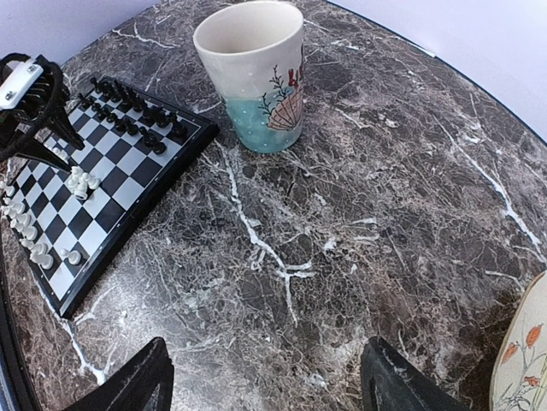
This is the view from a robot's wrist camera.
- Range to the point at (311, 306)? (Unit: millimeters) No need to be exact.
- 240 millimetres
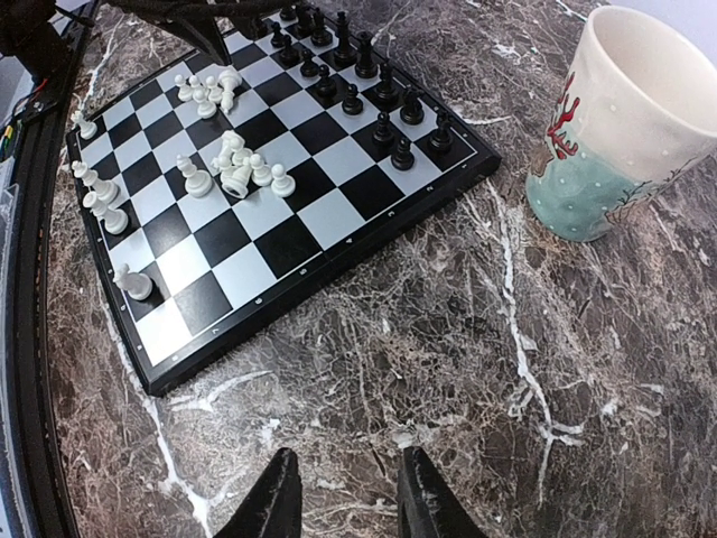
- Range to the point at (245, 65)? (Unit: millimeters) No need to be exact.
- 299 millimetres
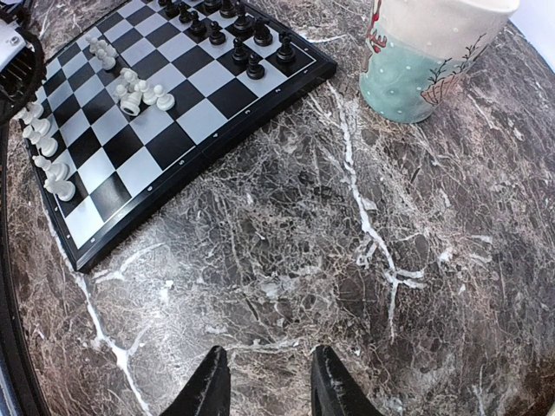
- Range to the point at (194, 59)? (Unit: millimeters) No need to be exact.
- 247 millimetres
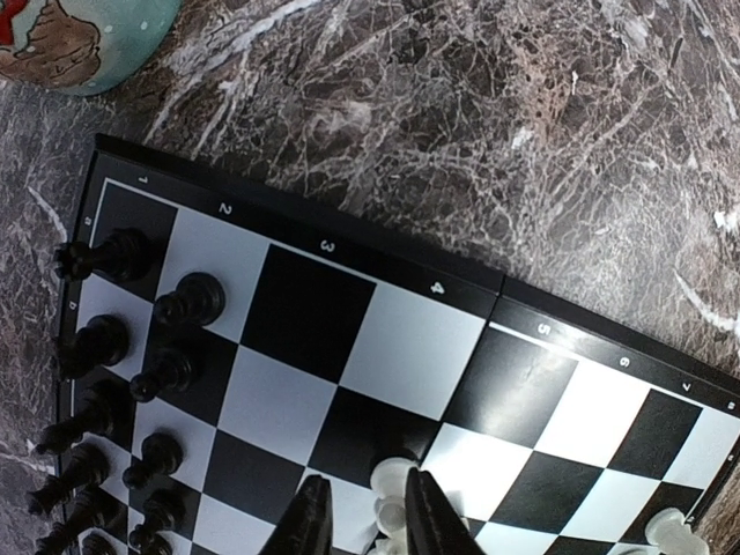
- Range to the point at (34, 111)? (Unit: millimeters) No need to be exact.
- 128 millimetres
